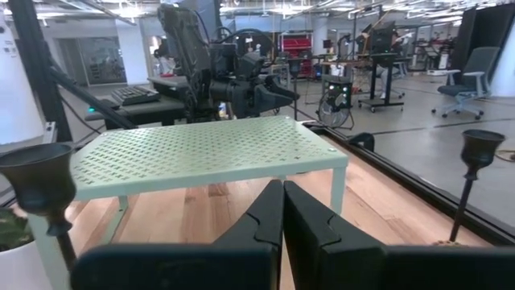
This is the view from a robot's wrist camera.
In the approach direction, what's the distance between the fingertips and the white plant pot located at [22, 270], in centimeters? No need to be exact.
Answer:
11 cm more.
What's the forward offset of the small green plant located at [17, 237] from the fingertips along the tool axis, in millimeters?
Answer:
The small green plant located at [17, 237] is 125 mm ahead.
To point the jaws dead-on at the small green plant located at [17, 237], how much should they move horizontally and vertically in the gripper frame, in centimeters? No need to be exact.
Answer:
The sideways and vertical offset from the gripper's axis to the small green plant located at [17, 237] is 26 cm left and 13 cm down.
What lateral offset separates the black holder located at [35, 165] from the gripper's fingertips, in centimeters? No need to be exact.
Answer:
12 cm left.
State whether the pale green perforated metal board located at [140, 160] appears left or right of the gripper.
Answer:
Hmm, left.
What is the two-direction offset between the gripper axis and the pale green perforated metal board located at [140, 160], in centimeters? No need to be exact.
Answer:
The in-plane displacement from the gripper axis to the pale green perforated metal board located at [140, 160] amounts to 15 cm left and 6 cm down.
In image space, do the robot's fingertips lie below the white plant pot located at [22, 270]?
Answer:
Nope.
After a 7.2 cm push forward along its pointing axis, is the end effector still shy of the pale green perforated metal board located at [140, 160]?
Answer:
yep
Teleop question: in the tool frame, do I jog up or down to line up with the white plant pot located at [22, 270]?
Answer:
In the gripper's own frame, pointing straight at the white plant pot located at [22, 270] requires the gripper to move down.
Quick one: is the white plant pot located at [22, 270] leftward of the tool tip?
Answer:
yep
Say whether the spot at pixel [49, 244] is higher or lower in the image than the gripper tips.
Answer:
In the image, the spot at pixel [49, 244] appears lower than the gripper tips.
